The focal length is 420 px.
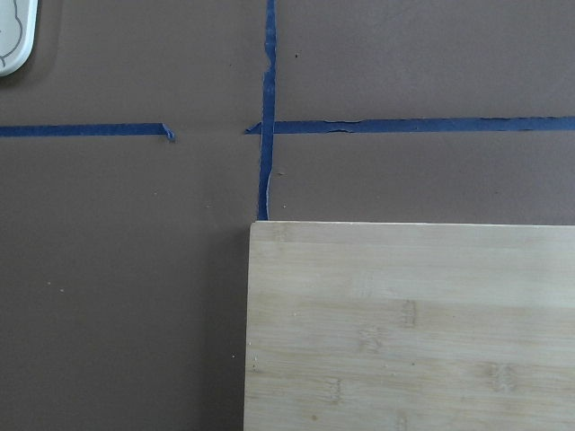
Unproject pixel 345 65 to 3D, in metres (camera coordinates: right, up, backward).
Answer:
(0.045, 0.119, -0.330)

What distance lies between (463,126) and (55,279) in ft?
1.163

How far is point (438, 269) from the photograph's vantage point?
29.2 cm

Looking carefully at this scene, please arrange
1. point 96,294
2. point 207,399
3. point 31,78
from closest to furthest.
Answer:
point 207,399, point 96,294, point 31,78

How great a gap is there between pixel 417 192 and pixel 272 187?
0.365 feet

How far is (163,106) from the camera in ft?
1.156

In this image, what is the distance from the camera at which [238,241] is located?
331 millimetres

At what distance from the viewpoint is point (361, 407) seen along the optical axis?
0.947ft

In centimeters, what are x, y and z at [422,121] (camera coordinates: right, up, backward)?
(10.2, 7.1, -31.7)

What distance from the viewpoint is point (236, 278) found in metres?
0.329

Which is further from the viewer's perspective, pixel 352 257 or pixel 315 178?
pixel 315 178

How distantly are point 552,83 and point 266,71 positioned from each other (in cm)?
21.6

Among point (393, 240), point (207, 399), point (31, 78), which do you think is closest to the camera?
point (393, 240)

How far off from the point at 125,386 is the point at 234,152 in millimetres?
209

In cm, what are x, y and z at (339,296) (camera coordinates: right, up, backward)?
(3.6, -6.0, -30.0)

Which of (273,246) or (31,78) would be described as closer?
(273,246)

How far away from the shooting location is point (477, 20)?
317 mm

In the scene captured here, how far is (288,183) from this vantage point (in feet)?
1.080

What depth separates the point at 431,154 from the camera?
1.028 ft

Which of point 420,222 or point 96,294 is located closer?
point 420,222

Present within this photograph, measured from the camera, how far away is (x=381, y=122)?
32.2 centimetres

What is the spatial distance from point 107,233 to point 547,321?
33.9 centimetres

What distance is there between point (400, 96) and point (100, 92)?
255mm
